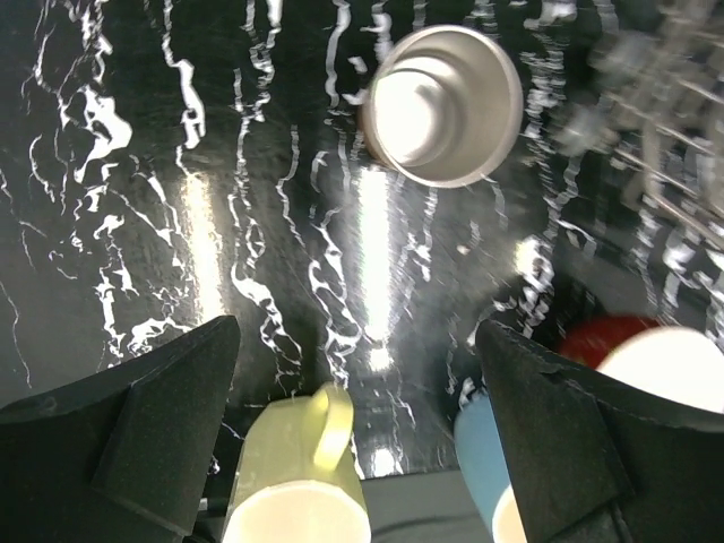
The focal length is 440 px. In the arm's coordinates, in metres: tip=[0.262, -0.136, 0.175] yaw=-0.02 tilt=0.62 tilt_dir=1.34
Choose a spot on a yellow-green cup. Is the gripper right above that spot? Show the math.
Yellow-green cup: pixel (298, 489)
Going straight down, the gripper lands at: (324, 239)
Error right in the image ≈ -0.023 m
Error up in the image ≈ -0.114 m
Image right, in the arm's axes = (cos(yaw), sin(yaw)) = (cos(-0.02), sin(-0.02)) = (1.000, -0.020)
Image up, in the arm's axes = (-sin(yaw), cos(yaw)) = (0.020, 1.000)
Move = error right · image right + error up · image up = -0.023 · (1.000, -0.020) + (-0.114) · (0.020, 1.000) = (-0.025, -0.114) m
New position = tip + move = (0.262, -0.136) + (-0.025, -0.114) = (0.237, -0.250) m
Distance to move = √((-0.025)² + (-0.114)²) = 0.117 m
Lined up (within 0.02 m)? 0.117 ≥ 0.02, so no
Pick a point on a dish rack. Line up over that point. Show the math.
Dish rack: pixel (635, 68)
Going straight down, the gripper lands at: (324, 239)
Error right in the image ≈ 0.199 m
Error up in the image ≈ 0.116 m
Image right, in the arm's axes = (cos(yaw), sin(yaw)) = (cos(-0.02), sin(-0.02)) = (1.000, -0.020)
Image up, in the arm's axes = (-sin(yaw), cos(yaw)) = (0.020, 1.000)
Move = error right · image right + error up · image up = 0.199 · (1.000, -0.020) + 0.116 · (0.020, 1.000) = (0.201, 0.112) m
New position = tip + move = (0.262, -0.136) + (0.201, 0.112) = (0.463, -0.024) m
Distance to move = √(0.201² + 0.112²) = 0.230 m
Lined up to begin with (within 0.02 m)? 0.230 ≥ 0.02, so no
